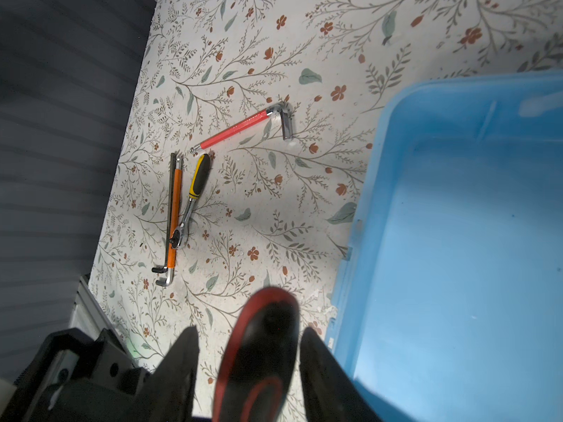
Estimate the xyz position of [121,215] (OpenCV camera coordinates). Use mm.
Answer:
(-362, 9, 489)

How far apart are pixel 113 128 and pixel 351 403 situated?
69.1cm

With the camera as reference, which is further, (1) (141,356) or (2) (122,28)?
(2) (122,28)

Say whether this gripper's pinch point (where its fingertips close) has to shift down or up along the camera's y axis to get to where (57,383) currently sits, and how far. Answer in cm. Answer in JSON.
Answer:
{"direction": "down", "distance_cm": 2.6}

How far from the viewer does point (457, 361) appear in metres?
0.198

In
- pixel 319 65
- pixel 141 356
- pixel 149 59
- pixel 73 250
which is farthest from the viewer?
pixel 73 250

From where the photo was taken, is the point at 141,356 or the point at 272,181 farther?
the point at 141,356

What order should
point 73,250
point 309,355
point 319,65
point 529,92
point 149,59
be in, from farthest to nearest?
point 73,250 → point 149,59 → point 319,65 → point 529,92 → point 309,355

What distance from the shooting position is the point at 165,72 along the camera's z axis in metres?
0.454

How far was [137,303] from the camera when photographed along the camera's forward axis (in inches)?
16.58

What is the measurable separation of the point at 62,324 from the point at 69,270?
0.143m

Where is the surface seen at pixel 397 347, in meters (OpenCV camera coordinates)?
(0.094, 0.107, 0.216)

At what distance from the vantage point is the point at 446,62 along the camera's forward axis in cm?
22.3

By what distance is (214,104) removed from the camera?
0.369m

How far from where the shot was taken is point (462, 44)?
218 mm

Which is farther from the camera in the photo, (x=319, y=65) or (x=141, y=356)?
(x=141, y=356)

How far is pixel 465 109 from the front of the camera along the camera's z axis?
17.3 centimetres

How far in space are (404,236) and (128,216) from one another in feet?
1.649

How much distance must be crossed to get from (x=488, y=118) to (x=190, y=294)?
373mm

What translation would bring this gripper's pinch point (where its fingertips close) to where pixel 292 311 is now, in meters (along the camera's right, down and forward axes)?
(0.018, -0.010, 0.006)

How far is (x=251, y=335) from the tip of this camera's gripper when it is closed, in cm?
0.5

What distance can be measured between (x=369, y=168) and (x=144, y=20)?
0.685 meters

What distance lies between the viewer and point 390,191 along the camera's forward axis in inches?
8.42

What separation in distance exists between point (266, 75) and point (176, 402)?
0.341 meters

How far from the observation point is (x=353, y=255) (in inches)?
6.77

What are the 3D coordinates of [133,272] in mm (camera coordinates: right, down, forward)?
(-297, 116, 439)

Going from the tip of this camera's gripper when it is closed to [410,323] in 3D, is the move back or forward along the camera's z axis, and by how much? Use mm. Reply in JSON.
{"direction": "forward", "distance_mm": 119}
